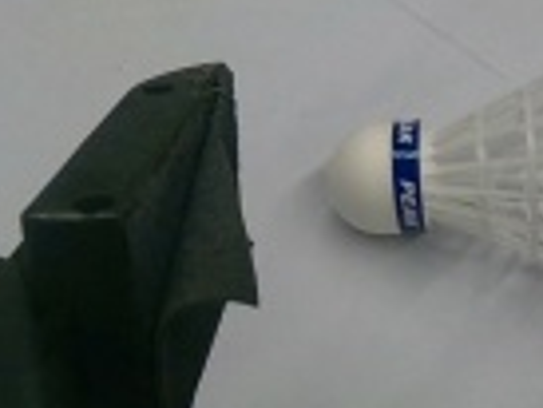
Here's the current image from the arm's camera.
Checking: how far is the spot at 477,188 from my camera right now?
0.178 m
The spot at 132,176 is less than 0.03 m from camera, true? Return a boolean.
False
What's the distance to the spot at 457,41 from the camera position?
0.240 m
Tell me the distance between the camera and the spot at 73,227.
0.076 m
how far away is the spot at 366,338 from the camera in this shot
0.189 m
